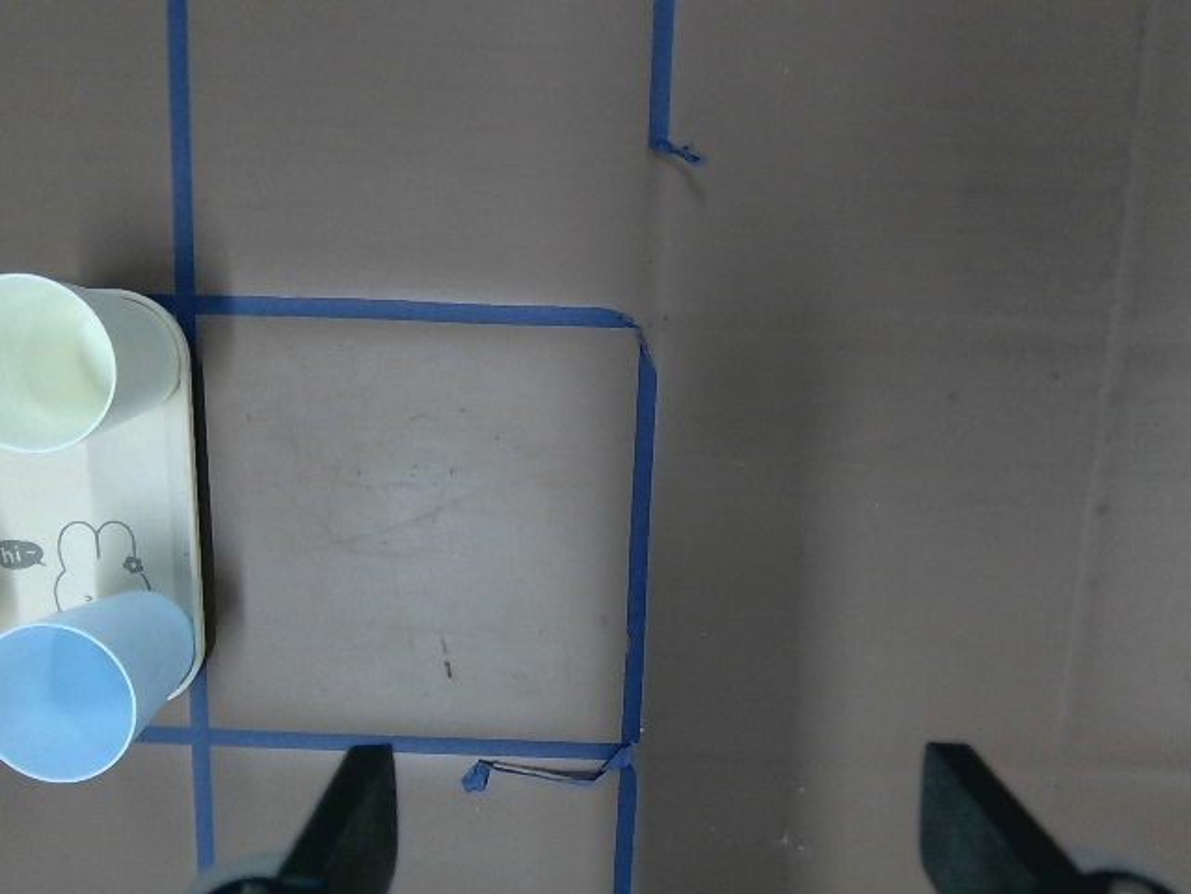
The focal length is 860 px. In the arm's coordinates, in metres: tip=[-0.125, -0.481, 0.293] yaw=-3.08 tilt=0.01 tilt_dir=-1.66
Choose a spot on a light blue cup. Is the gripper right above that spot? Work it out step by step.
Light blue cup: pixel (88, 671)
Where the gripper would land: (627, 500)
Offset right in the image ≈ -0.287 m
Offset up in the image ≈ -0.083 m
Image right, in the arm's axes = (cos(yaw), sin(yaw)) = (cos(-3.08), sin(-3.08)) = (-0.998, -0.062)
Image up, in the arm's axes = (-sin(yaw), cos(yaw)) = (0.062, -0.998)
Move = offset right × image right + offset up × image up = -0.287 × (-0.998, -0.062) + (-0.083) × (0.062, -0.998) = (0.281, 0.101) m
New position = tip + move = (-0.125, -0.481) + (0.281, 0.101) = (0.156, -0.380) m
Distance to move = √(0.281² + 0.101²) = 0.299 m
Lined up (within 0.02 m)? 0.299 ≥ 0.02, so no
